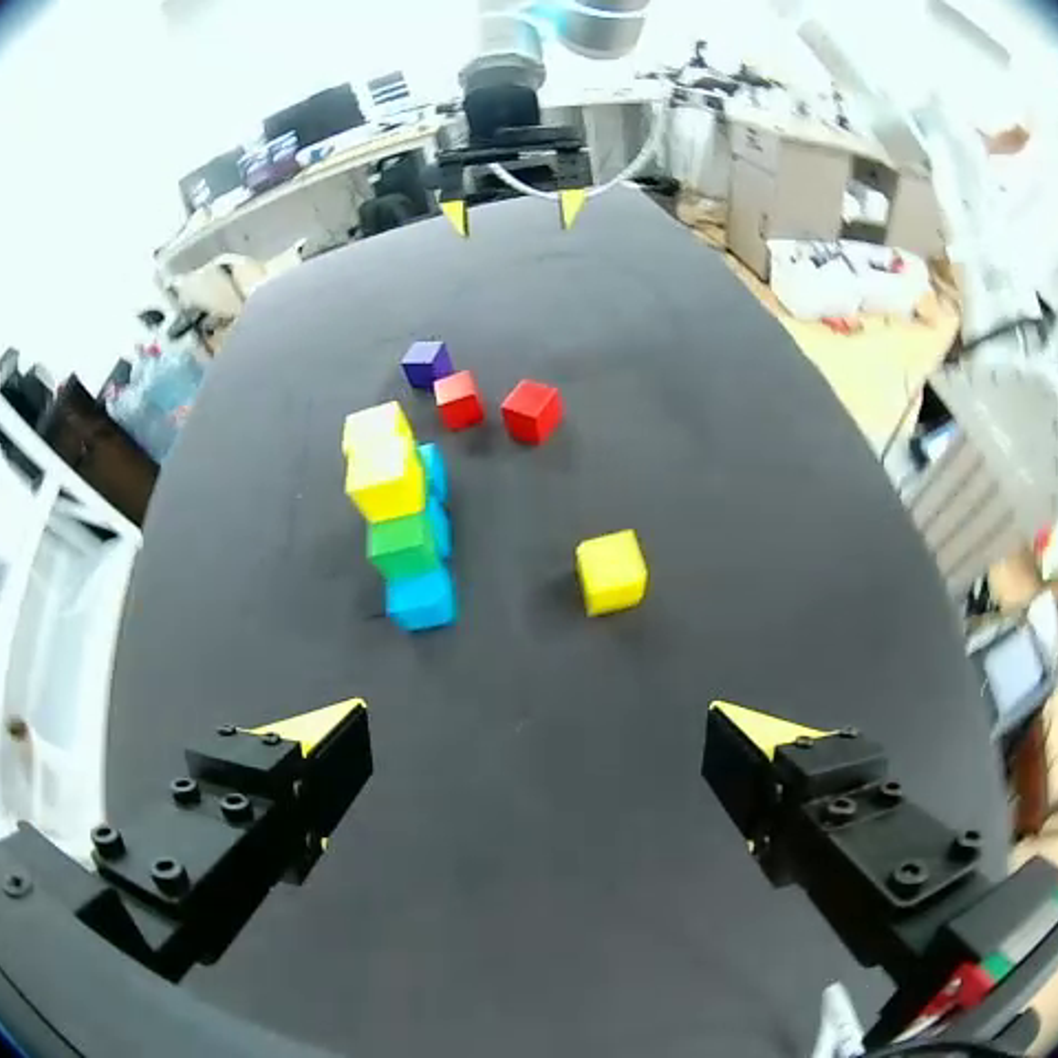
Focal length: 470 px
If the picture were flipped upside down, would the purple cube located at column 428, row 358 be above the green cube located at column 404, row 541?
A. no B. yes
A
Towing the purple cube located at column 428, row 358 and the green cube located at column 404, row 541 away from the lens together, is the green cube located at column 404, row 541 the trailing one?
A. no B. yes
B
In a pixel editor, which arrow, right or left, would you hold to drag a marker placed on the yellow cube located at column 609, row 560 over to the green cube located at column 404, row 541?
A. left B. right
A
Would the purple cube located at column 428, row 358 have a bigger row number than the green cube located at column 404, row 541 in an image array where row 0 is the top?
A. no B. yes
A
